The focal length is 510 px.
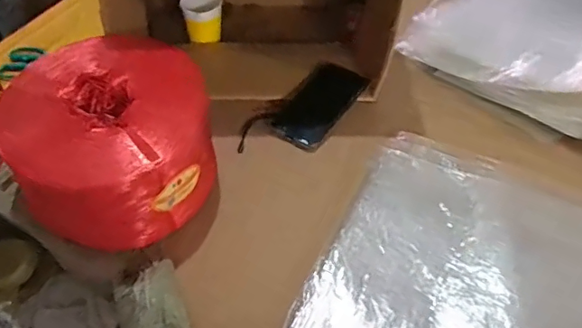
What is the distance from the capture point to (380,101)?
808 mm

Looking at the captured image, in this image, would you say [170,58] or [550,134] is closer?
[170,58]

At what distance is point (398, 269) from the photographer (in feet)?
1.97

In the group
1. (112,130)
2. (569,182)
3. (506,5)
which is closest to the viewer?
(112,130)

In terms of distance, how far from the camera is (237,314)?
0.63 meters

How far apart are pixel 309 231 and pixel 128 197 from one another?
0.808 feet

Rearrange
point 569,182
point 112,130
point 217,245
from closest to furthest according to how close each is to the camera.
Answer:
point 112,130 < point 217,245 < point 569,182

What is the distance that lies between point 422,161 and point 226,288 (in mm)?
311

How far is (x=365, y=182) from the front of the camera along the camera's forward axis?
27.10 inches

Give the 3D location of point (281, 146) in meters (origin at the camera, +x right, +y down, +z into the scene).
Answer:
(-0.016, -0.025, 0.743)

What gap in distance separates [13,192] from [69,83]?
17.3 cm

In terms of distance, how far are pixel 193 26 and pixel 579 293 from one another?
661mm

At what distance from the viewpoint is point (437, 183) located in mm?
685

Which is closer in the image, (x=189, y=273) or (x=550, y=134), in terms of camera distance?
(x=189, y=273)

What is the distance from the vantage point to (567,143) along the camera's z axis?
2.537ft

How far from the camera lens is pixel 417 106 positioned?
0.81 m

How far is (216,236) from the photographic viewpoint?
63.7cm

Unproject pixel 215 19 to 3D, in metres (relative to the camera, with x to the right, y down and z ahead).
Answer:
(-0.132, -0.245, 0.865)

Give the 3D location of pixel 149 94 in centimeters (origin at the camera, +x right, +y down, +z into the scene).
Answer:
(-18.1, -8.8, 63.3)

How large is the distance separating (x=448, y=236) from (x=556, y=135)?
0.872ft

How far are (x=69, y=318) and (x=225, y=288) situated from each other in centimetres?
25.4

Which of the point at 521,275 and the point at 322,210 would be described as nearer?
the point at 521,275

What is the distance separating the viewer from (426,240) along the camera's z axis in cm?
62.6
